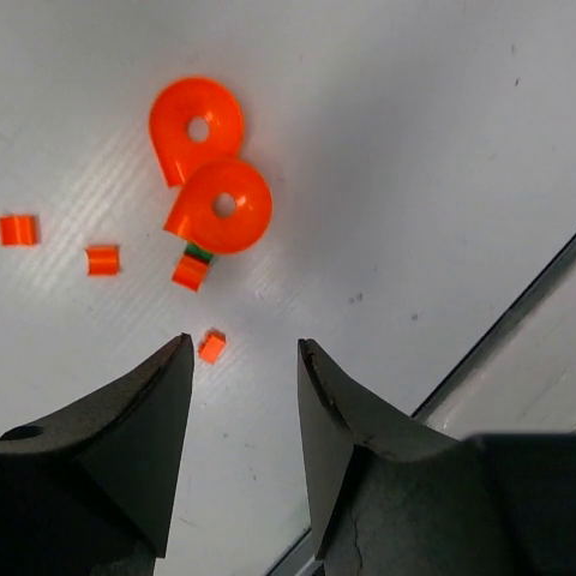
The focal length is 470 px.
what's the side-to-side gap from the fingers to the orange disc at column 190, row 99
1.3 in left
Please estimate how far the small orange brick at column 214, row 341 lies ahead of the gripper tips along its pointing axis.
2.8 in
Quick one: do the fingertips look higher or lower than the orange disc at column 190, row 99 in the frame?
lower
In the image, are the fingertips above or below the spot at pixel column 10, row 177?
below
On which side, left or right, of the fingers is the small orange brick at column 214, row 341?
left
